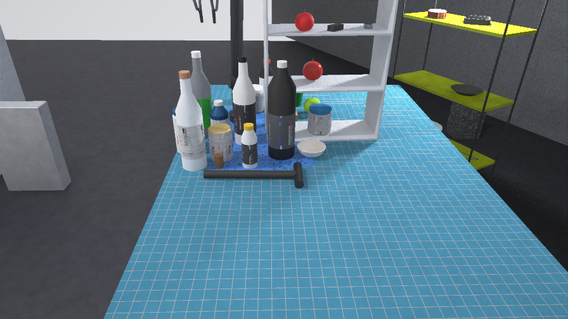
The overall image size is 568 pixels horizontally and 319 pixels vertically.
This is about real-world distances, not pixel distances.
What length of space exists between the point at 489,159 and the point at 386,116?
2.431 feet

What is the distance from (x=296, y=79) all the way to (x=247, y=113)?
0.774ft

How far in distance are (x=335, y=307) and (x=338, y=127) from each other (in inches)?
32.83

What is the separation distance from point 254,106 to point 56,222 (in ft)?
4.54

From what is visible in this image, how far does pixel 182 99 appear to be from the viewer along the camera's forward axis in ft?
3.63

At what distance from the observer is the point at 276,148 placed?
49.10 inches

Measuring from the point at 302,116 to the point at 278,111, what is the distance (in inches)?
16.30

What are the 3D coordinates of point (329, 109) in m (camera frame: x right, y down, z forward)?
(0.164, -0.179, 1.387)

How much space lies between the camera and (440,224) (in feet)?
3.24

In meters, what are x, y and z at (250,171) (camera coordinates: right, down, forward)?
(-0.100, 0.035, 1.155)

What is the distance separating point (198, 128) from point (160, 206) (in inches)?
9.93

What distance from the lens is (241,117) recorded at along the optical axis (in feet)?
4.26

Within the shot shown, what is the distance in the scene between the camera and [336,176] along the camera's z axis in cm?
118.0

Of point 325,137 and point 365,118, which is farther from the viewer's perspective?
point 365,118

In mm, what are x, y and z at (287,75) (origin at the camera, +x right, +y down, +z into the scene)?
(10, -251, 1156)

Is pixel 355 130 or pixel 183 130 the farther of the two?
pixel 355 130

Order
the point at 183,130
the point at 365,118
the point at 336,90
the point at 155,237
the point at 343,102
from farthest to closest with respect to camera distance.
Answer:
the point at 343,102 > the point at 365,118 > the point at 336,90 > the point at 183,130 > the point at 155,237

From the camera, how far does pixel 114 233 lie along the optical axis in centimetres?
193.7

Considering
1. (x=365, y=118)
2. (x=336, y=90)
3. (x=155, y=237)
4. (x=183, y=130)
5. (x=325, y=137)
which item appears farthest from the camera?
(x=365, y=118)

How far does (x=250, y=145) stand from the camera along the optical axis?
3.856 ft

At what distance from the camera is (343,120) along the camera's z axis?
1536 millimetres

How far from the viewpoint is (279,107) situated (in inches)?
46.26

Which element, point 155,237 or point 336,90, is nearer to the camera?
point 155,237
